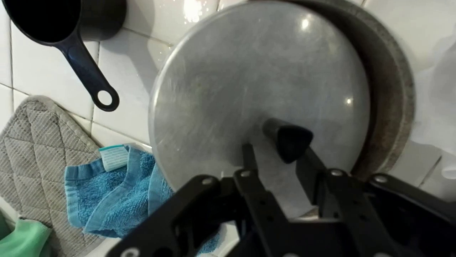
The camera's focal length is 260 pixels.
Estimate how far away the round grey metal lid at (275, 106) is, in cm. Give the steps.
Physical span: about 14.1 cm
Edge pixels: (157, 78), (367, 129)
Span in the image = sqrt((367 - 157)^2 + (129 - 78)^2) = 216 px
Depth = focal length * physical span / span in the image = 260 * 14.1 / 216 = 17.0 cm
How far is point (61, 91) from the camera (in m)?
0.298
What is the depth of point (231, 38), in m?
0.155
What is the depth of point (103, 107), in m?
0.223
